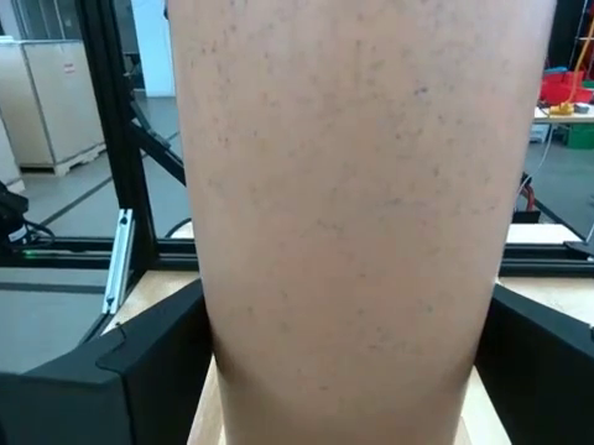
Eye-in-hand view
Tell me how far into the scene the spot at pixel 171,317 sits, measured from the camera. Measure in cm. 7.9
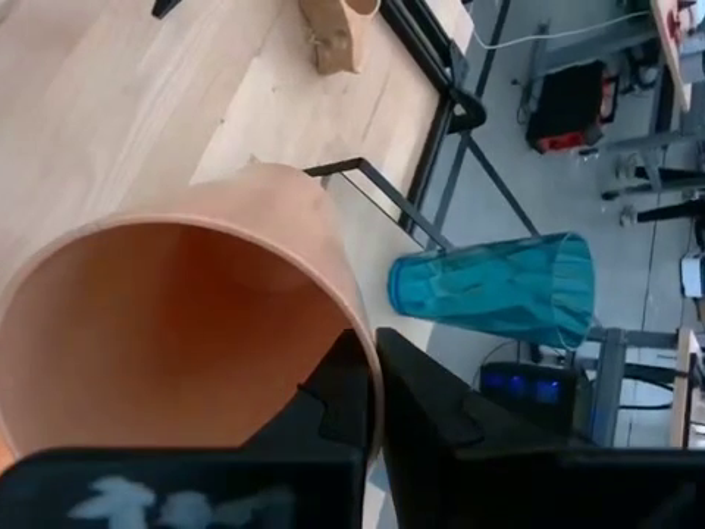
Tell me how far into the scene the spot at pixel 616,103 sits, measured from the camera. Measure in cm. 290.8
